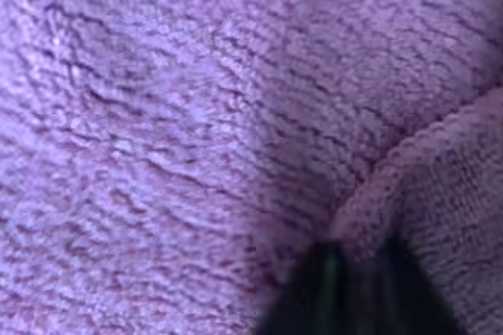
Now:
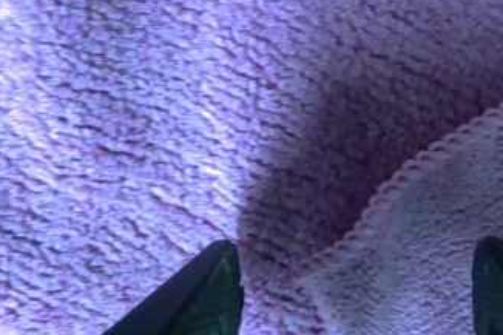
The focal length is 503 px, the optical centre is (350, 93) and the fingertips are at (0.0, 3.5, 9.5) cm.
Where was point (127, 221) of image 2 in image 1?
[118, 194]
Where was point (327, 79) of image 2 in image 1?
[369, 28]
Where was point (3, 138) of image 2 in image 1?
out of view
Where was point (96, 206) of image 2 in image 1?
[80, 172]
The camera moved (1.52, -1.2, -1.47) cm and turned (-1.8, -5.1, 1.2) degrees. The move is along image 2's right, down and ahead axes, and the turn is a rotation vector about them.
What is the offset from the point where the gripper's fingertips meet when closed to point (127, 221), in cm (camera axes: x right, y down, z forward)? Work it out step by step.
Match in image 1: (118, 194)
Lens distortion: small
Without the rotation = (118, 194) rotated by (1.8, 5.1, -1.2) degrees = (173, 179)
Disparity in x = 173 − 127 = 46 px
Pixels from centre = 173 − 350 = -177 px
Depth = (focal length × move right − pixels from centre × move ahead) / disparity = (503 × 1.52 − (-177) × (-1.47)) / 46 = (764.56 − 260.19) / 46 = 504.37 / 46 = 11.0 cm
Right of the camera = (x − centre x) × depth / focal length = (127 − 350) × 11.0 / 503 = -4.9 cm
Down from the camera = (y − centre y) × depth / focal length = (221 − 93) × 11.0 / 503 = 2.8 cm
From the fingertips = (right, down, depth) − fingertips = (-4.9, 2.8, 11.0) − (0.0, 3.5, 9.5) = (-4.9, -0.7, 1.5) cm
Between the fingers? no
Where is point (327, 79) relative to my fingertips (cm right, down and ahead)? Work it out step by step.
Match in image 1: (369, 28)
Lens distortion: small
Without the rotation = (369, 28) rotated by (1.8, 5.1, -1.2) degrees = (413, 10)
Disparity in x = 413 − 327 = 86 px
Pixels from centre = 413 − 350 = 63 px
Depth = (focal length × move right − pixels from centre × move ahead) / disparity = (503 × 1.52 − 63 × (-1.47)) / 86 = (764.56 − (-92.61)) / 86 = 857.17 / 86 = 10.0 cm
Right of the camera = (x − centre x) × depth / focal length = (327 − 350) × 10.0 / 503 = -0.5 cm
Down from the camera = (y − centre y) × depth / focal length = (79 − 93) × 10.0 / 503 = -0.3 cm
From the fingertips = (right, down, depth) − fingertips = (-0.5, -0.3, 10.0) − (0.0, 3.5, 9.5) = (-0.5, -3.8, 0.5) cm
Between the fingers? no
